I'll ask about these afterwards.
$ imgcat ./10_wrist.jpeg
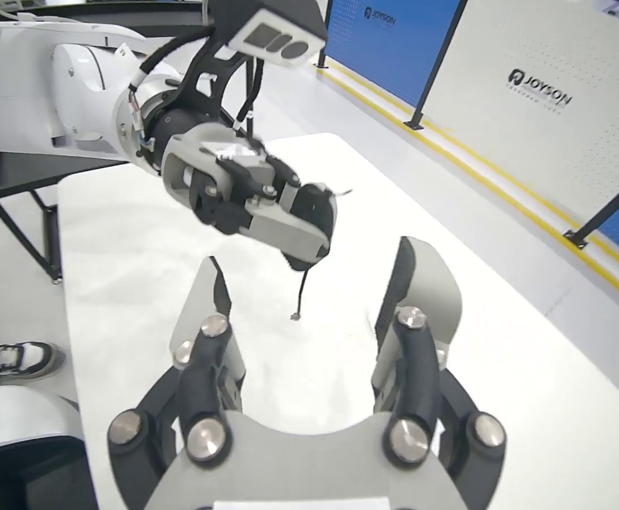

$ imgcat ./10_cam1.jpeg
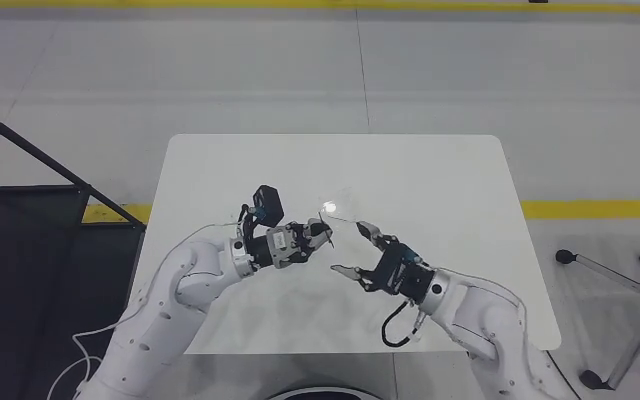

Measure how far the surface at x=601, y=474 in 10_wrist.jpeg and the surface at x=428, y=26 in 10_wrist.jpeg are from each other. 92.3 inches
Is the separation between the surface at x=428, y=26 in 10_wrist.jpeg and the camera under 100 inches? yes
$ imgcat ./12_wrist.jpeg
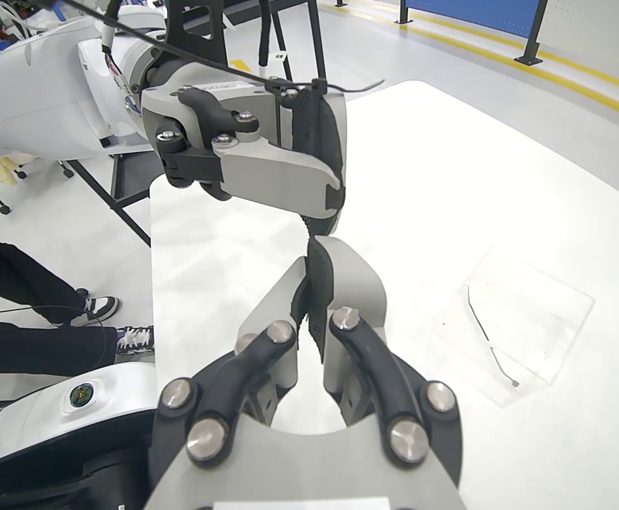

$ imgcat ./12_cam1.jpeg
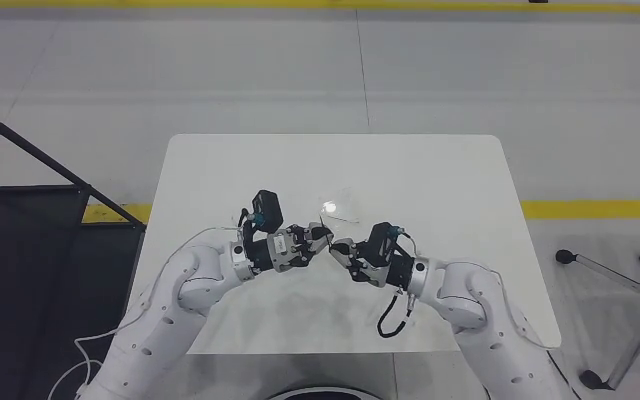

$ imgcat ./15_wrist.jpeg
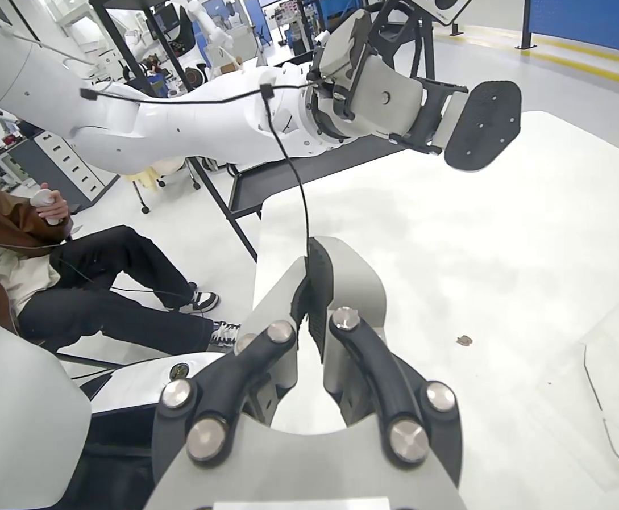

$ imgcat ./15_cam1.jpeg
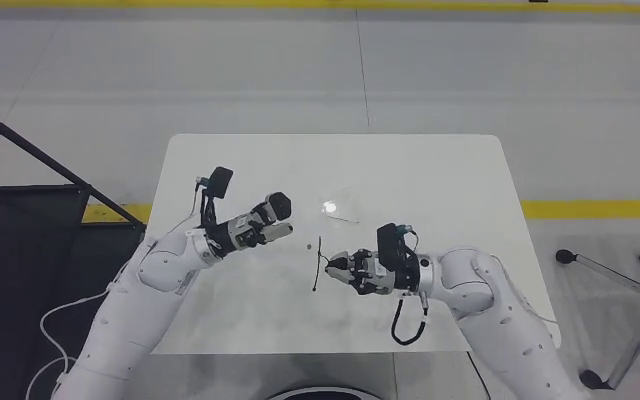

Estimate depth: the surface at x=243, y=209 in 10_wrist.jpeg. 6.4 inches
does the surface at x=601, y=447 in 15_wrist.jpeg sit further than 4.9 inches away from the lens yes
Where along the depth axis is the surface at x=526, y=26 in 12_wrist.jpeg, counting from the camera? 57.3 inches
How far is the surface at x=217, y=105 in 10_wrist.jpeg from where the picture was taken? 8.8 inches
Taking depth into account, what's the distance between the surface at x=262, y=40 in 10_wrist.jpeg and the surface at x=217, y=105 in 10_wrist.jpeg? 3.4 inches
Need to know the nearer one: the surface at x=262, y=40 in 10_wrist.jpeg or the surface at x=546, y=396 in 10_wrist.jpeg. the surface at x=262, y=40 in 10_wrist.jpeg
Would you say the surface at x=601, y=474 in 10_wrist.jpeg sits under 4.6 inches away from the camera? no
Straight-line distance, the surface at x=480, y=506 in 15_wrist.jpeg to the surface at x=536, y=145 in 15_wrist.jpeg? 19.3 inches
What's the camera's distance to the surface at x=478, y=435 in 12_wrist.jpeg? 8.3 inches
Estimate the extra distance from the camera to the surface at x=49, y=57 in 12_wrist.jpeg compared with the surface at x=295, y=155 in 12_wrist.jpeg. 4.1 inches
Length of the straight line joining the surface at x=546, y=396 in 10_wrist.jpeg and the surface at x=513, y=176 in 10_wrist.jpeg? 69.4 inches
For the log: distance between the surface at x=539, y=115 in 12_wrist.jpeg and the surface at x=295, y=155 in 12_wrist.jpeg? 70.1 inches
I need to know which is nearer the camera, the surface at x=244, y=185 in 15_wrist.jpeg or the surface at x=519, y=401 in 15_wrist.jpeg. the surface at x=519, y=401 in 15_wrist.jpeg
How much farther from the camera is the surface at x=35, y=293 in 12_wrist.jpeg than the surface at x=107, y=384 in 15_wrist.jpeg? 9.9 inches
